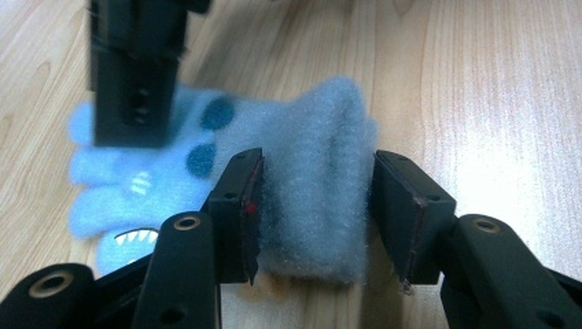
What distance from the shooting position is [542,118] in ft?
0.36

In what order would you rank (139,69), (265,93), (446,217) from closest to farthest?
(446,217) → (139,69) → (265,93)

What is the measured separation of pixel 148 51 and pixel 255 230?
2.42 inches

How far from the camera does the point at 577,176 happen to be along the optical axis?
0.327ft

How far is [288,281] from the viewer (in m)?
0.10

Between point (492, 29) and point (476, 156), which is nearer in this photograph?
point (476, 156)

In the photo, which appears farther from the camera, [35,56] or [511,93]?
[35,56]

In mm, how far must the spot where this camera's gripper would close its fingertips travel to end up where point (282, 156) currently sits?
26

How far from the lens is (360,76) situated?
13.6 centimetres

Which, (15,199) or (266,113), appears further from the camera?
(15,199)

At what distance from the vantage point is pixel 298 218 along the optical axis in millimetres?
81

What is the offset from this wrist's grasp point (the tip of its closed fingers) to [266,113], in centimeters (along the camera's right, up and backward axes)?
(-1.9, 2.8, -0.3)

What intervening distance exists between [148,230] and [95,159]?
0.158 ft

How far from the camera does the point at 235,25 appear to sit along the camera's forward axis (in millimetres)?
171

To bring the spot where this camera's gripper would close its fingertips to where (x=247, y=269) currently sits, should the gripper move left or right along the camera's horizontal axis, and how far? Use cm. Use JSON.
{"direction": "left", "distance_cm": 2.1}

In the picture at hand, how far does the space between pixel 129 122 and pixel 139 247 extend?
4.3 cm

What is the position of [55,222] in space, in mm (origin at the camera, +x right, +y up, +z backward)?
(-111, -27, -139)

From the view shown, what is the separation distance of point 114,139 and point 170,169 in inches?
0.98

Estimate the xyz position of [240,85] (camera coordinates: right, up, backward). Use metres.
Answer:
(-0.025, 0.040, -0.149)

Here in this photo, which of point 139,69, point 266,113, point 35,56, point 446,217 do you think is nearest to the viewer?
point 446,217

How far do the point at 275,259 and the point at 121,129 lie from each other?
0.07 meters

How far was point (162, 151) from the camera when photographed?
0.13 m

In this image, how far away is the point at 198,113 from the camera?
0.419 ft

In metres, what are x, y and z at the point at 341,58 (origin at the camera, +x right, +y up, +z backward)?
(0.024, 0.051, -0.143)

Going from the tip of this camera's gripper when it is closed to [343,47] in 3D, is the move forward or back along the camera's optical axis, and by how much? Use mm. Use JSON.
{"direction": "forward", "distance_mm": 32}

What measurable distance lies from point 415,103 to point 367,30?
49mm

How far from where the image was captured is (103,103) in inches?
3.75
